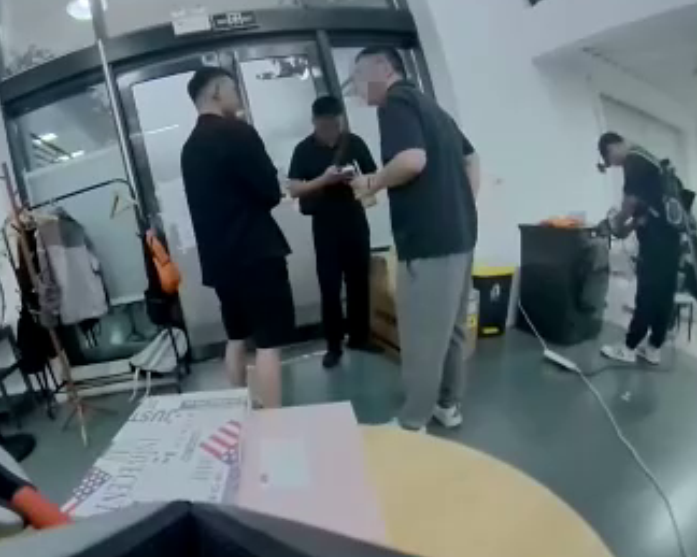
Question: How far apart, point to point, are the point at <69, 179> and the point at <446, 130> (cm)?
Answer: The distance separating the point at <69, 179> and the point at <446, 130> is roughly 243.8 cm.

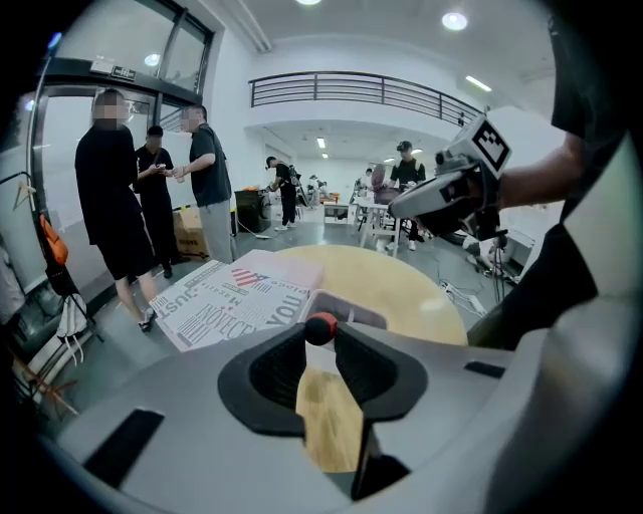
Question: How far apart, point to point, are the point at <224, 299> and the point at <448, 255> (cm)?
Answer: The distance separating the point at <224, 299> and the point at <448, 255> is roughly 322.9 cm.

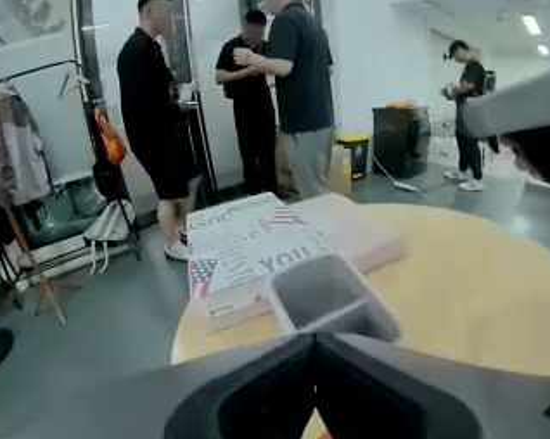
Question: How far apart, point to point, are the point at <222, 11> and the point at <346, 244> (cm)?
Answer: The distance separating the point at <222, 11> and the point at <346, 244> is roughly 281.6 cm.

